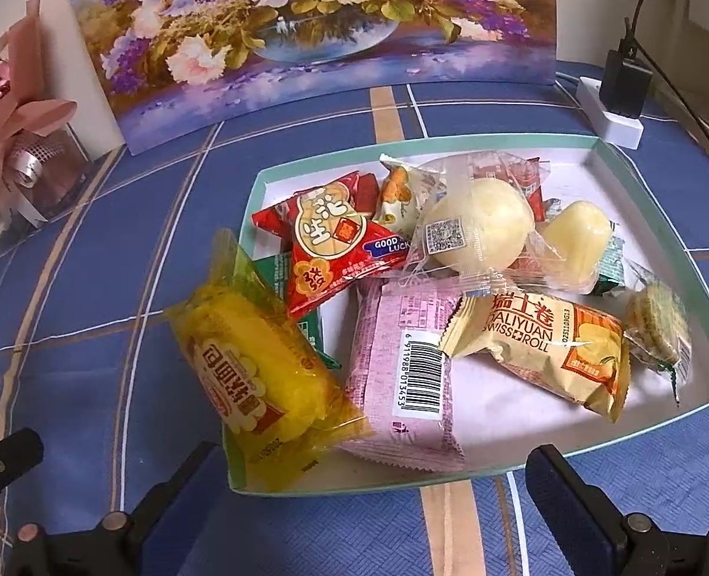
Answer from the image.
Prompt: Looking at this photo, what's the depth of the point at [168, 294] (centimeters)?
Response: 25.6 cm

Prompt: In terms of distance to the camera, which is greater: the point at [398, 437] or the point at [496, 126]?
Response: the point at [496, 126]

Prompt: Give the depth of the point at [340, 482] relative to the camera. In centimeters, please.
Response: 15.8 cm

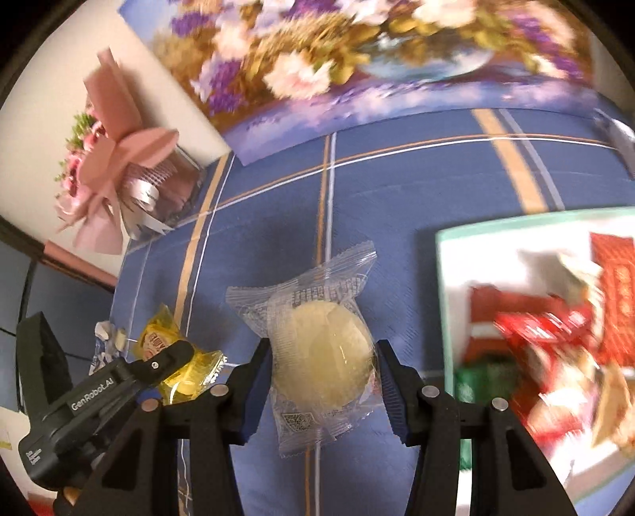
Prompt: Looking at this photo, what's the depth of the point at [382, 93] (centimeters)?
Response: 22.5 cm

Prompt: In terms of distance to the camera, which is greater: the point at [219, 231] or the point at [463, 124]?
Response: the point at [219, 231]

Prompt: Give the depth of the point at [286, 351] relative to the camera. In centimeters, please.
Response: 10.2 cm

